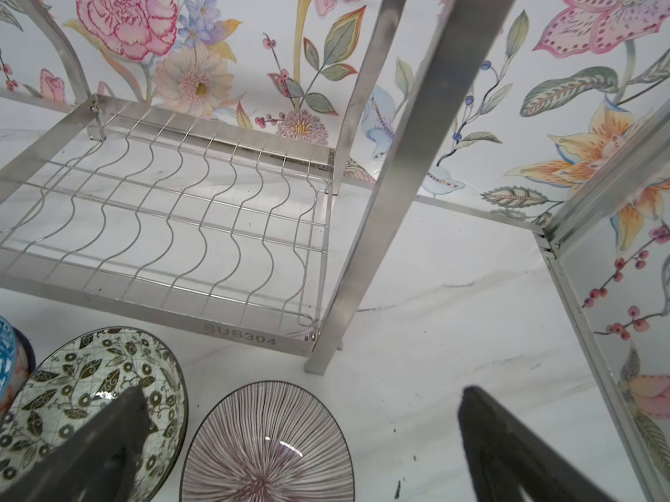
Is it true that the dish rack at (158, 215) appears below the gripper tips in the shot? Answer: no
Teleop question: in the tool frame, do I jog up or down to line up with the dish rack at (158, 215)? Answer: down
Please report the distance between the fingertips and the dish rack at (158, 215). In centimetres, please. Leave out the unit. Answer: 38.2
